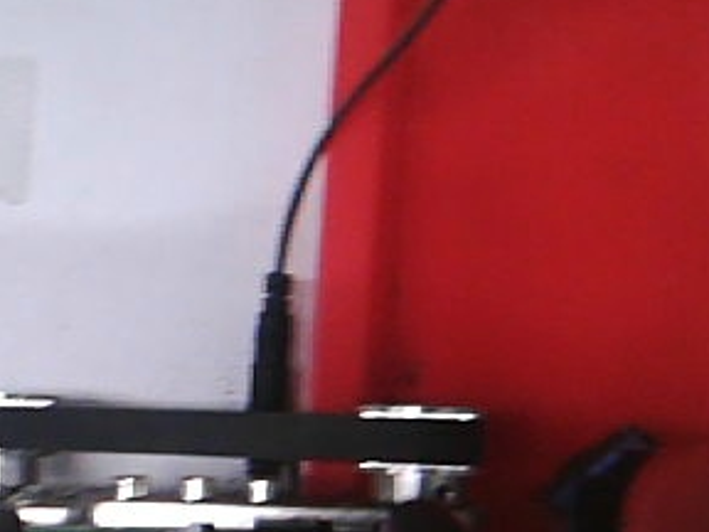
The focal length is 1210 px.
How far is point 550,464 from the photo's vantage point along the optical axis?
320 mm

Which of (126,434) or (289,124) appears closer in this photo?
(126,434)

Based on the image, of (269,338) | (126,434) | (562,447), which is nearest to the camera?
(126,434)

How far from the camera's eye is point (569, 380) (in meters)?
0.325

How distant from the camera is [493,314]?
32.4 cm

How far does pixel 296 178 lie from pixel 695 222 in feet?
0.348

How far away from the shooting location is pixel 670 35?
1.125 feet

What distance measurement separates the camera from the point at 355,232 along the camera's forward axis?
0.290 meters

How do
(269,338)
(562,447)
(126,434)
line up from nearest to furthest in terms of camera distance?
(126,434) → (269,338) → (562,447)

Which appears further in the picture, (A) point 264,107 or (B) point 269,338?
(A) point 264,107

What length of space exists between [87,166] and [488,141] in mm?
108

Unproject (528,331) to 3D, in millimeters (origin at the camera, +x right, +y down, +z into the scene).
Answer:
(45, 17, 325)

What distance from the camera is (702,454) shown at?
251mm

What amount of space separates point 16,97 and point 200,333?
0.270 ft

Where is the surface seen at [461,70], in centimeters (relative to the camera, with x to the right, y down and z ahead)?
(2.8, -5.3, 33.4)

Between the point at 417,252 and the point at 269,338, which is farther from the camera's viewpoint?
the point at 417,252

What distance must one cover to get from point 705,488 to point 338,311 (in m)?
0.087

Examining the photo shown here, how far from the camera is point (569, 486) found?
29.8 centimetres

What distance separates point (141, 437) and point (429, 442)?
60mm

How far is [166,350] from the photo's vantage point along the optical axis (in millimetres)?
313

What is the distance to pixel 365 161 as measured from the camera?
29.5 centimetres

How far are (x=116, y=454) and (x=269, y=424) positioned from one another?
0.033 meters

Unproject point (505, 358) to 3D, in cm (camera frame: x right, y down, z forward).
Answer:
(3.9, 2.4, 32.3)
